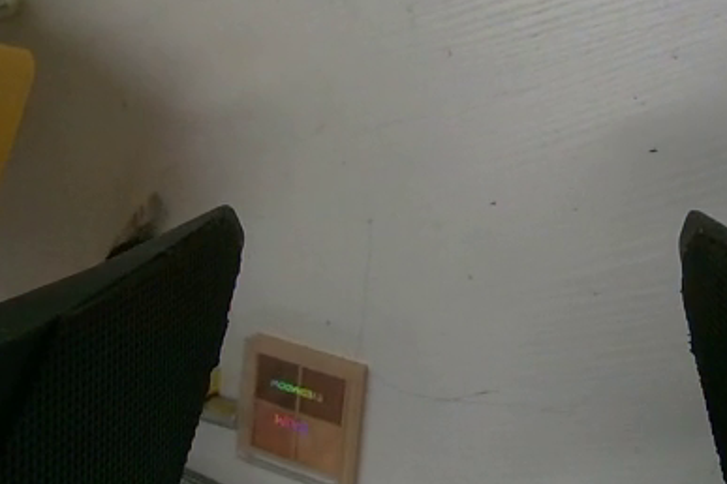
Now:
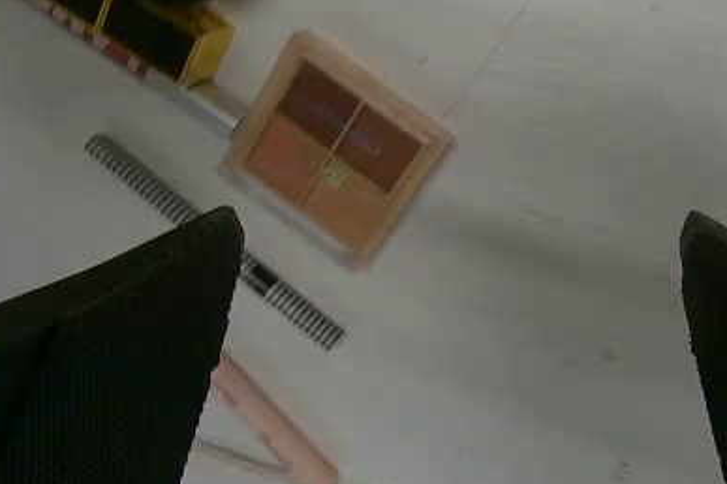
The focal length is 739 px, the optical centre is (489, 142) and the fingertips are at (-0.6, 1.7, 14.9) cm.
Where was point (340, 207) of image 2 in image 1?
[317, 450]
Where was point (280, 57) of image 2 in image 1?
[244, 357]
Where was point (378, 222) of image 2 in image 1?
[343, 451]
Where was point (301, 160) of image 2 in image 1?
[281, 425]
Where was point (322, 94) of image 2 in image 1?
[276, 372]
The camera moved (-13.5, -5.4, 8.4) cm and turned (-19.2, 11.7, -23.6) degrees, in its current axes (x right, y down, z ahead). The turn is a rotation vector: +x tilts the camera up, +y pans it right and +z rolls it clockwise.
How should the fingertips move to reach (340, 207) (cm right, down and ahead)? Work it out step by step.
In image 1: (317, 450)
Lens distortion: small
Corrected for the turn = (317, 450) rotated by (19.2, -11.7, 23.6) degrees = (103, 80)
Parallax in x = 103 - 340 = -237 px
Pixels from centre = 103 - 489 = -386 px
Depth = (focal length * move right - pixels from centre * move ahead) / parallax = (739 * (-13.5) - (-386) * 8.4) / (-237) = (-9976.5 - (-3242.4)) / (-237) = -6734.1 / (-237) = 28.4 cm
Right of the camera = (x - centre x) * depth / focal length = (340 - 489) * 28.4 / 739 = -5.7 cm
Down from the camera = (y - centre y) * depth / focal length = (207 - 142) * 28.4 / 739 = 2.5 cm
From the fingertips = (right, down, depth) - fingertips = (-5.7, 2.5, 28.4) - (-0.6, 1.7, 14.9) = (-5.1, 0.8, 13.5) cm
Would the fingertips close on that exact spot? no
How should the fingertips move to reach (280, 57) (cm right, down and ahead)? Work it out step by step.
In image 1: (244, 357)
Lens distortion: small
Corrected for the turn = (244, 357) rotated by (19.2, -11.7, 23.6) degrees = (49, -39)
Parallax in x = 49 - 280 = -231 px
Pixels from centre = 49 - 489 = -440 px
Depth = (focal length * move right - pixels from centre * move ahead) / parallax = (739 * (-13.5) - (-440) * 8.4) / (-231) = (-9976.5 - (-3696)) / (-231) = -6280.5 / (-231) = 27.2 cm
Right of the camera = (x - centre x) * depth / focal length = (280 - 489) * 27.2 / 739 = -7.7 cm
Down from the camera = (y - centre y) * depth / focal length = (57 - 142) * 27.2 / 739 = -3.1 cm
From the fingertips = (right, down, depth) - fingertips = (-7.7, -3.1, 27.2) - (-0.6, 1.7, 14.9) = (-7.1, -4.8, 12.3) cm
Would the fingertips close on that exact spot? no
